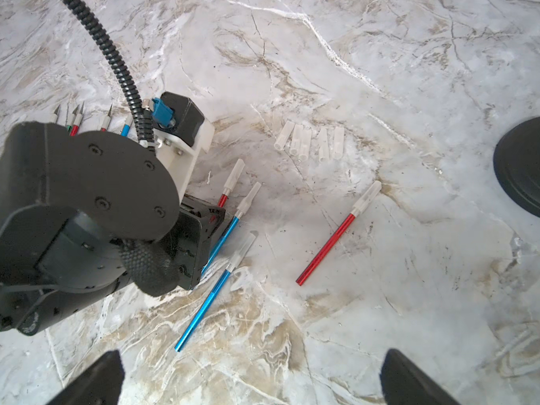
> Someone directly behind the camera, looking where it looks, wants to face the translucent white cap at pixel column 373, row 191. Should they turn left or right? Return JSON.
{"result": "right"}
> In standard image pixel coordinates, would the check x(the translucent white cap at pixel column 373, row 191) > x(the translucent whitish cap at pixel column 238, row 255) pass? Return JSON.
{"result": "yes"}
